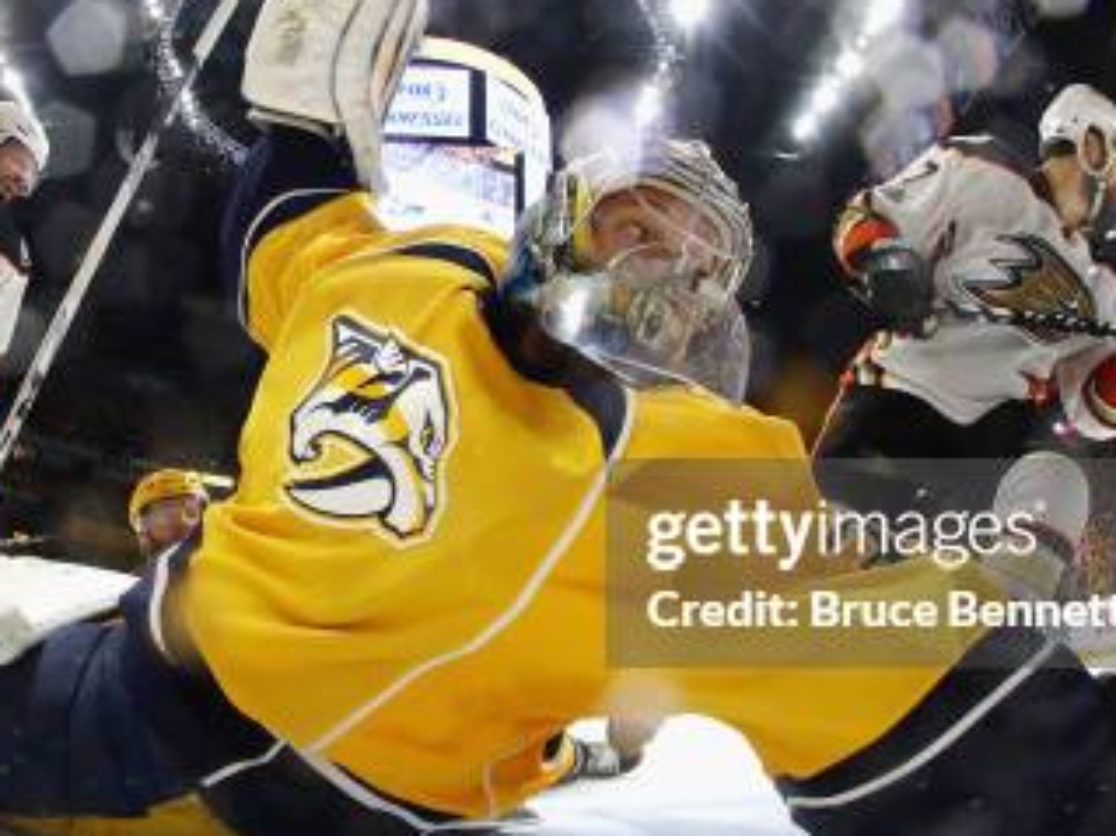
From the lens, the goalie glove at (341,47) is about 2.16 meters away.
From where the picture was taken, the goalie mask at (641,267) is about 1.71 meters away.
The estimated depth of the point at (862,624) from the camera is 1.69 meters.
